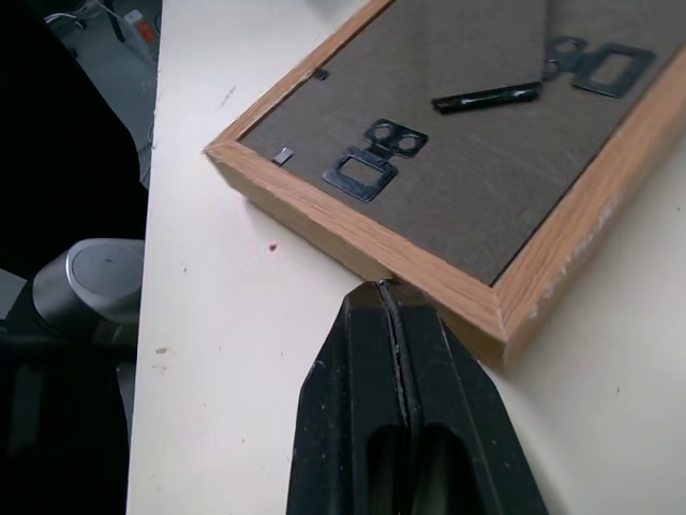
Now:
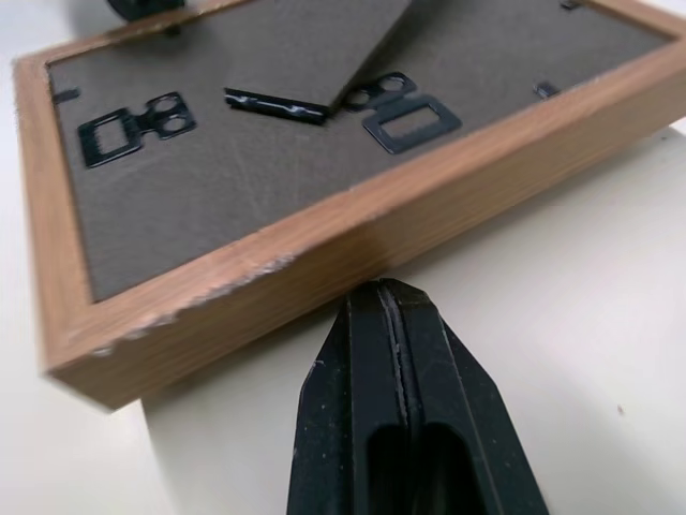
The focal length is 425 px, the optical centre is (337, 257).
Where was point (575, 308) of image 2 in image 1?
out of view
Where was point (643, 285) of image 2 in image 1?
out of view
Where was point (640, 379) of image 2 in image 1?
out of view
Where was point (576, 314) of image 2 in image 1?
out of view
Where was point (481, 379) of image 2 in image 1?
on the gripper
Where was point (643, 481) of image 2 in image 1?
out of view
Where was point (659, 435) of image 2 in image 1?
out of view
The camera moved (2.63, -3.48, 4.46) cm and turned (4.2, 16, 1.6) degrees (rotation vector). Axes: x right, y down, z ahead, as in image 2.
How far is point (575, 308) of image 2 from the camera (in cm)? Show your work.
Same point in image 1: out of view, so can't triangulate
Depth by eye ≈ 10.2 cm
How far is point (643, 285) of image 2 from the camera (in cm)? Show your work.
Same point in image 1: out of view, so can't triangulate
Depth by eye ≈ 10.3 cm
